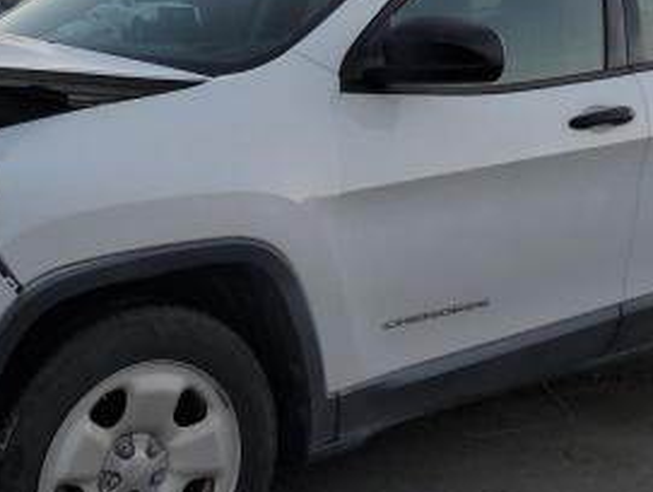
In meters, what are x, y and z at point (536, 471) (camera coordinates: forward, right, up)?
(3.97, 0.66, -0.71)

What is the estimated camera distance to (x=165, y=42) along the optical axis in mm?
3299

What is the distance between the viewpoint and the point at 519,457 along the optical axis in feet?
13.4

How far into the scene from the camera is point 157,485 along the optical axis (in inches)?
109

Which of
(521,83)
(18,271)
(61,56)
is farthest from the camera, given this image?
(521,83)

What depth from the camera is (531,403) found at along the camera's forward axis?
4.60 metres

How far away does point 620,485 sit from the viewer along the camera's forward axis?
12.8 feet

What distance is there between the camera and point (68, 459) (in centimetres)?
259

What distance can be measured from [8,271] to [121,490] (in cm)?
61

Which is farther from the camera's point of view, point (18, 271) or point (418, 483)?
point (418, 483)

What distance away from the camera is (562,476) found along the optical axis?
395 centimetres

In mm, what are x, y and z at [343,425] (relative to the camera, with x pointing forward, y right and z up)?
(3118, 40, -451)

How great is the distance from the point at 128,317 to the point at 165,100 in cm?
50

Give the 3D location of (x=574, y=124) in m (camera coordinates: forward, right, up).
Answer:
(3.53, 0.69, 0.34)

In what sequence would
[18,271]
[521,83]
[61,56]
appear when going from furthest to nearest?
[521,83] → [61,56] → [18,271]

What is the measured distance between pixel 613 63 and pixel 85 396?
1985mm

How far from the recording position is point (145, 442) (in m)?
2.73

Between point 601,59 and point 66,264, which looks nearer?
point 66,264

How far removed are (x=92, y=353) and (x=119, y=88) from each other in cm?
59

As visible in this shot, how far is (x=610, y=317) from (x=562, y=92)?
0.71m

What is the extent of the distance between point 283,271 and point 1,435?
0.76 metres

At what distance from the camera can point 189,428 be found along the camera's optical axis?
2792 mm
